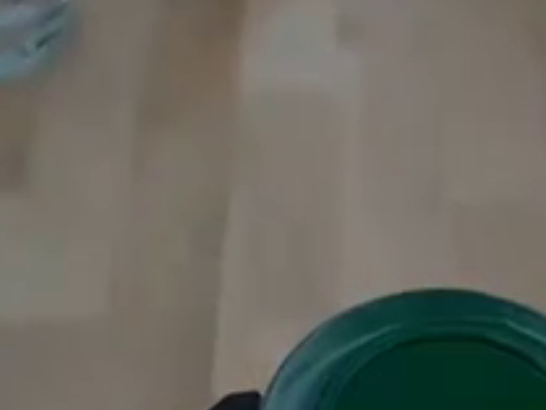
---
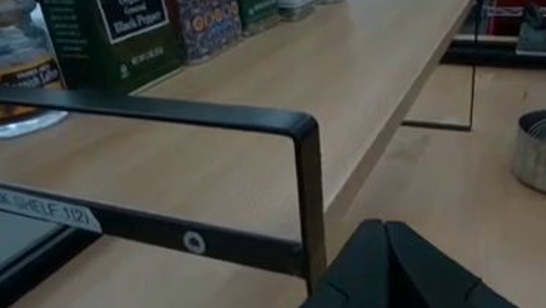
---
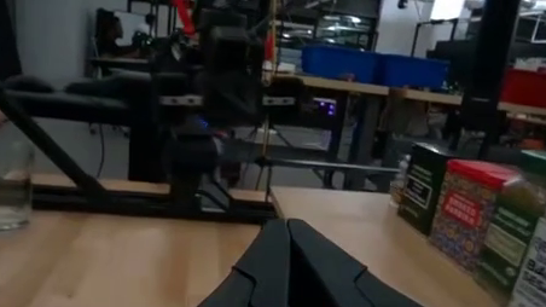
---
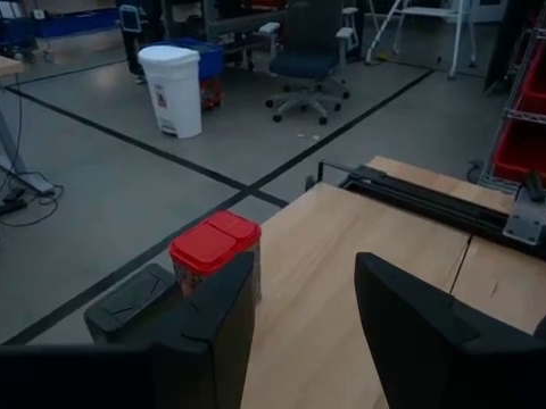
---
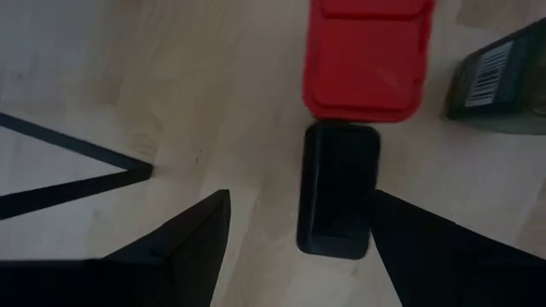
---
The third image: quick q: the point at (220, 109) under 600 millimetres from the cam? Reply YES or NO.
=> YES.
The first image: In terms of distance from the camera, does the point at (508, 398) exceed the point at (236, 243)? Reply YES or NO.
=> NO.
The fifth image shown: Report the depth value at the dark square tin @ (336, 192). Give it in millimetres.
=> About 114 millimetres.
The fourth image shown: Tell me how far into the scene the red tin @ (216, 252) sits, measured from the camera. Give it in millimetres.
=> About 265 millimetres.
